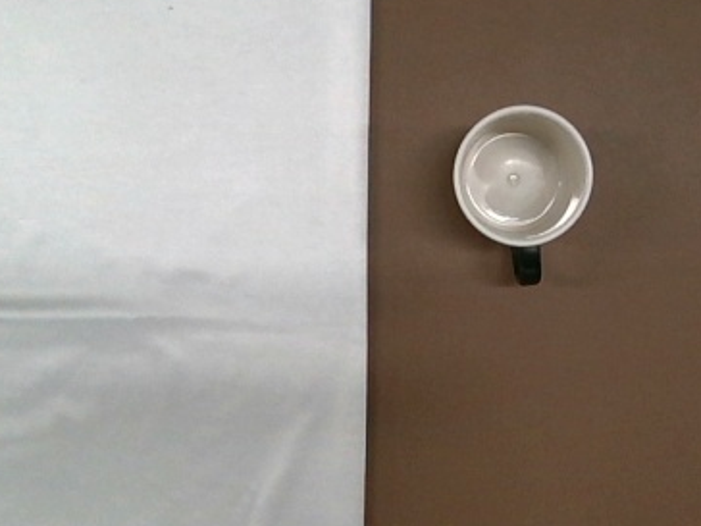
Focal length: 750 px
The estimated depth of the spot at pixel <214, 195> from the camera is 617 mm.
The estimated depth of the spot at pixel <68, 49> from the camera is 622 mm.
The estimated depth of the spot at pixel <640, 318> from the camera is 577 mm.
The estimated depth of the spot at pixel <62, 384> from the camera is 648 mm.
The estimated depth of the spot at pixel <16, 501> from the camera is 664 mm.
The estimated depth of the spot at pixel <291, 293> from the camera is 615 mm.
